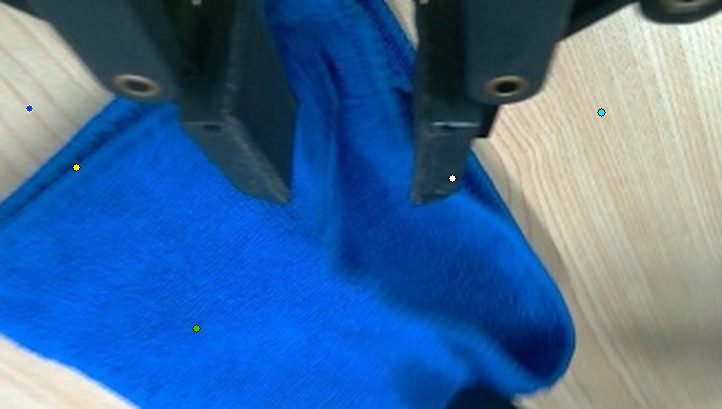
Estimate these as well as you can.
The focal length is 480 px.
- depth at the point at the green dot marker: 15.8 cm
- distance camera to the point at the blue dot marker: 13.9 cm
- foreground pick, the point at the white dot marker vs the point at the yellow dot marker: the point at the white dot marker
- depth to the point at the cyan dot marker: 14.9 cm
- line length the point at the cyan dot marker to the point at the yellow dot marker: 15.1 cm
